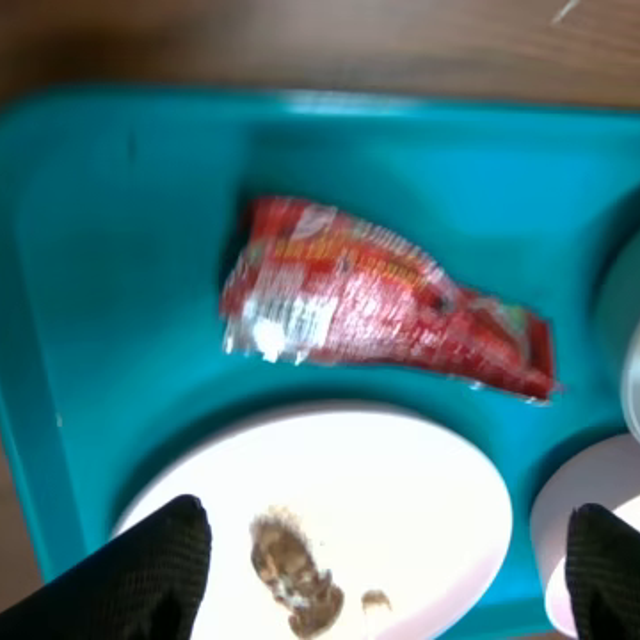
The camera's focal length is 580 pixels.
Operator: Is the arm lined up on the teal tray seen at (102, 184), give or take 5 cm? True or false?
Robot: False.
